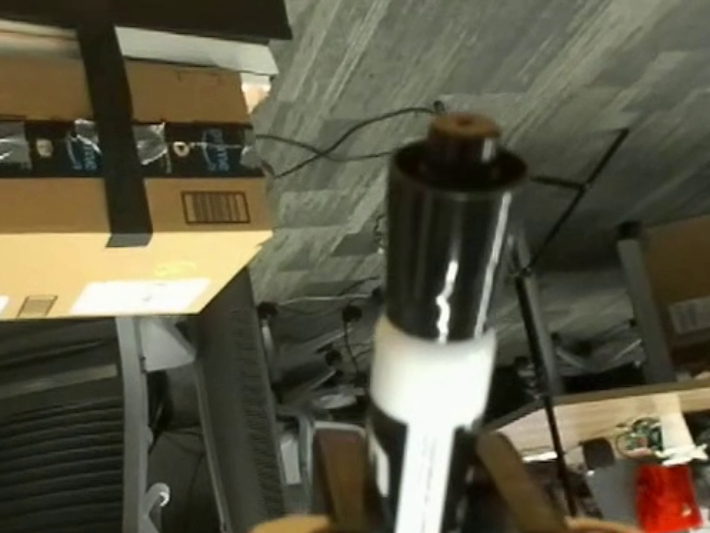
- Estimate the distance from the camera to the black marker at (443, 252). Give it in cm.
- 14 cm
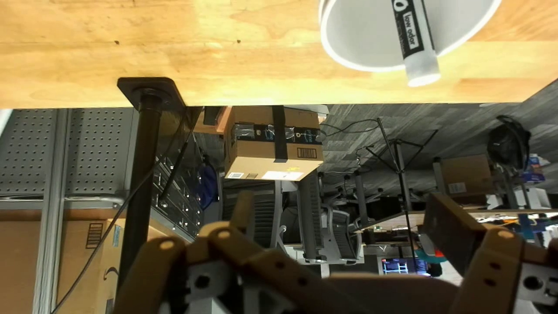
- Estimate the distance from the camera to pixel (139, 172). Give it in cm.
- 41 cm
